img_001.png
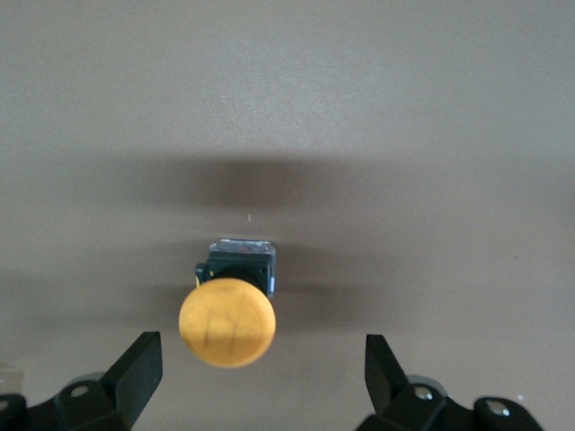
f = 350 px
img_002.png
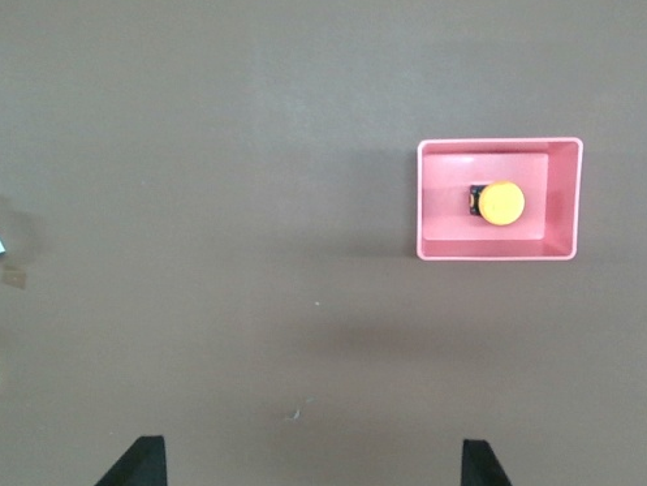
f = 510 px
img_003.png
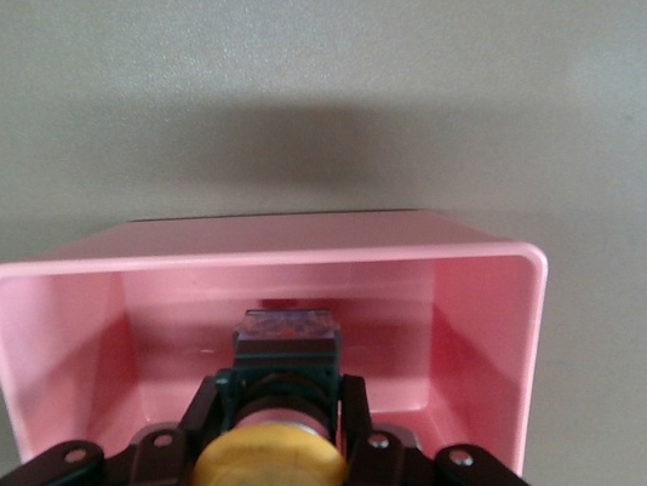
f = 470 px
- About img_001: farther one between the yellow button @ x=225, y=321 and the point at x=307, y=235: the point at x=307, y=235
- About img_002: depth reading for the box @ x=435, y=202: 52.5 cm
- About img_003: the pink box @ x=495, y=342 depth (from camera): 14.8 cm
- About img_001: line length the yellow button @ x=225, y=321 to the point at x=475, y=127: 17.7 cm
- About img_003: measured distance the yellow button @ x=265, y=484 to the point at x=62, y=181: 13.5 cm
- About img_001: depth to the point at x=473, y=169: 20.8 cm
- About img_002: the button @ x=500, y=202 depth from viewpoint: 43.7 cm
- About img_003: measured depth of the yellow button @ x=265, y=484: 10.9 cm
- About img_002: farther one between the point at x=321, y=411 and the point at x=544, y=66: the point at x=321, y=411
